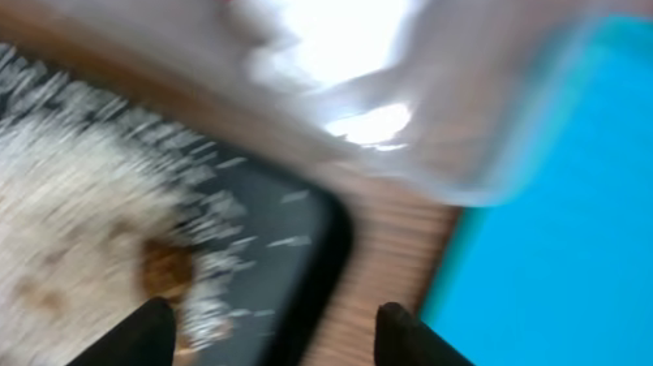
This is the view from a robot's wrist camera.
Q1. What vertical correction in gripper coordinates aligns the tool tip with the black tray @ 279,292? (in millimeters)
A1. 98 mm down

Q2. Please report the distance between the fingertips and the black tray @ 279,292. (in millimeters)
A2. 152 mm

